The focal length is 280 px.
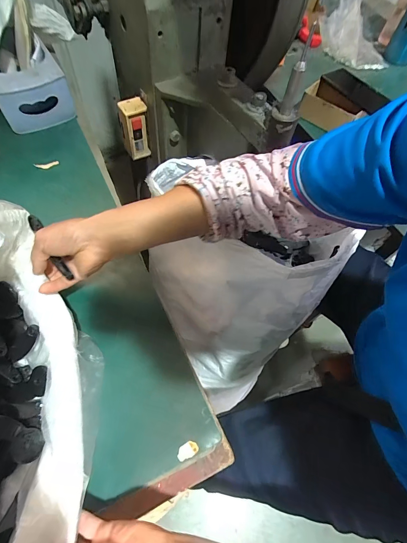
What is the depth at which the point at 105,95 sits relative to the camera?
46.85 inches

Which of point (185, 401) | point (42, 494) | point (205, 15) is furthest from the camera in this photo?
point (205, 15)

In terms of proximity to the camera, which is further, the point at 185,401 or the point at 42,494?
the point at 185,401

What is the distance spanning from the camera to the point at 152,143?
60.9cm

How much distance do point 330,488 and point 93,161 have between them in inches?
25.97

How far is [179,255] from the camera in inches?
20.31

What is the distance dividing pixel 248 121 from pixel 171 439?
451 mm

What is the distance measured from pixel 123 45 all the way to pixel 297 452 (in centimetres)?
71.5

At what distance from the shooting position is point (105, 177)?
522mm

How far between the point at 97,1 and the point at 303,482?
79.6cm

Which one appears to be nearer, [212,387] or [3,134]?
[3,134]

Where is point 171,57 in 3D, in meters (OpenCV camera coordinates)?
(-0.055, -0.354, 0.473)

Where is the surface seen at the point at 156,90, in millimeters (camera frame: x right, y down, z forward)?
(-82, -310, 487)

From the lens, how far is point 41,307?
0.34 m

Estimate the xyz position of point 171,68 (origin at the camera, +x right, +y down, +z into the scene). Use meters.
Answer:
(-0.055, -0.344, 0.485)

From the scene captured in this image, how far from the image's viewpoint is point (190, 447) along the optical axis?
335 mm

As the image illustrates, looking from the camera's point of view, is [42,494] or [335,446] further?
[335,446]

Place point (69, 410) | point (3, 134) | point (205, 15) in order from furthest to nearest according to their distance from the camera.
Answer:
point (3, 134) → point (205, 15) → point (69, 410)

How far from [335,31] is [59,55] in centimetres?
83.3

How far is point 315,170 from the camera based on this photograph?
0.26 m

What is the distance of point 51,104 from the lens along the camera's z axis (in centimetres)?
52.7

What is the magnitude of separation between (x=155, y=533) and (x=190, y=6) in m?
0.65

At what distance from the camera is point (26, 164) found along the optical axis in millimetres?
505
